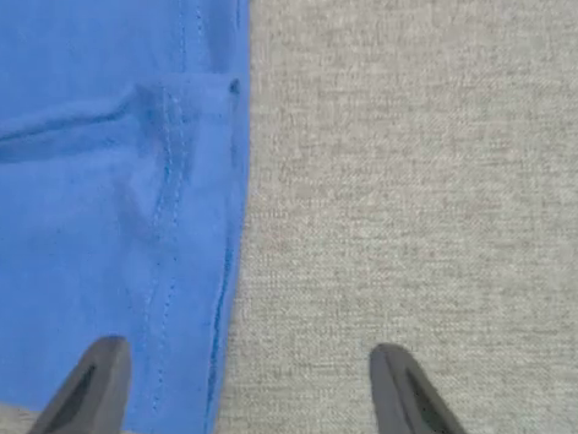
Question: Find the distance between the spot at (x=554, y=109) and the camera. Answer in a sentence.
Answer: The spot at (x=554, y=109) has a depth from the camera of 16.4 cm.

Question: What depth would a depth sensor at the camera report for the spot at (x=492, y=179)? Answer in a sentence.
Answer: The z-distance from the camera to the spot at (x=492, y=179) is 15.9 cm.

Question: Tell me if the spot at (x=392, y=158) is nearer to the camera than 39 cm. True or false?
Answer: True.

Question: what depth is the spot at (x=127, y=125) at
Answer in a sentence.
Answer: The distance between the lens and the spot at (x=127, y=125) is 16.3 cm.

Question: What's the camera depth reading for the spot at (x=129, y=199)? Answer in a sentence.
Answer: Along the camera's viewing axis, the spot at (x=129, y=199) is 15.7 cm out.

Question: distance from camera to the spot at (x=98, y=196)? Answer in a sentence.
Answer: The camera depth at the spot at (x=98, y=196) is 15.8 cm.

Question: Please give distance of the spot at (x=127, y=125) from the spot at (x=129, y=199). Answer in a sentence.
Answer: From the spot at (x=127, y=125) to the spot at (x=129, y=199) it is 2.1 cm.

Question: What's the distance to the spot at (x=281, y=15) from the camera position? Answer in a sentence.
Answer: The camera is separated from the spot at (x=281, y=15) by 17.5 cm.

